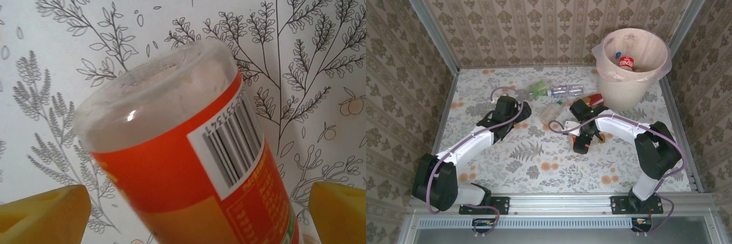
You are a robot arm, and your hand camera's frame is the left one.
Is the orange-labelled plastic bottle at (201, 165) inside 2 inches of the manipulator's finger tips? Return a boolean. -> true
